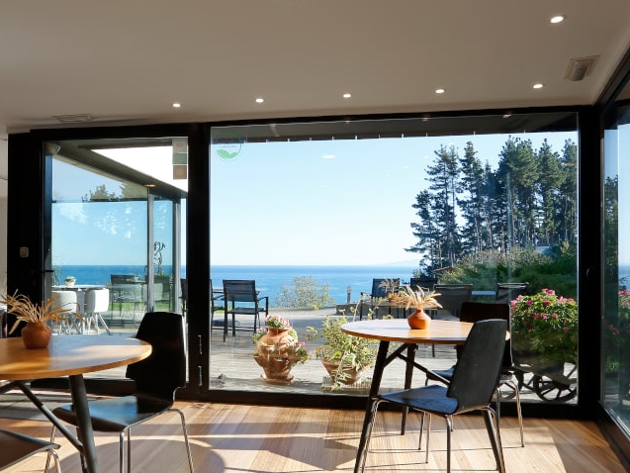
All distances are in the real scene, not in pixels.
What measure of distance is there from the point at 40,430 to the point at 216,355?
147 centimetres

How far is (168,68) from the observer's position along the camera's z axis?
342 cm

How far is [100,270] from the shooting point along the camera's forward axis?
4797 mm

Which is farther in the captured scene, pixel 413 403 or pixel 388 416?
pixel 388 416

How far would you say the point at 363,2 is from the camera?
8.66 feet

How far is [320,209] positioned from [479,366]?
2191 millimetres

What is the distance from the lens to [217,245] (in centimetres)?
465

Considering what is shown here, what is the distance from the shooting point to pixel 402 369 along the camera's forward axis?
448 centimetres

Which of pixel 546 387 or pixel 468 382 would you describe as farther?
pixel 546 387

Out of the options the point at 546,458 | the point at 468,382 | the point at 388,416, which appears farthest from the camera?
the point at 388,416

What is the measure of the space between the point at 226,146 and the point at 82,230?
1520 millimetres

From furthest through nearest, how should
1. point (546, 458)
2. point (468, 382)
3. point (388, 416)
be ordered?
1. point (388, 416)
2. point (546, 458)
3. point (468, 382)

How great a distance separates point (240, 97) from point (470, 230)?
6.68ft

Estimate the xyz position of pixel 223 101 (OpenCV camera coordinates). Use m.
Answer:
(-0.69, -1.01, 4.14)

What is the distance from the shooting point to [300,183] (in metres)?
4.60

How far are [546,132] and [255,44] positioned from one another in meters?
2.48

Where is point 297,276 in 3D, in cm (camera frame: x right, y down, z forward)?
(-15, 33, 452)

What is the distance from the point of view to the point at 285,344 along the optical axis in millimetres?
4556

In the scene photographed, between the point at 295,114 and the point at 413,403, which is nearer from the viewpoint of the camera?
the point at 413,403

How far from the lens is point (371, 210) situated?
4.49 metres

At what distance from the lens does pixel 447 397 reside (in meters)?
2.64

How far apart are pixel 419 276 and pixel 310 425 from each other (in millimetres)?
1449

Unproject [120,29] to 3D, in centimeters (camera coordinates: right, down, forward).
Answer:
(-101, -107, 282)
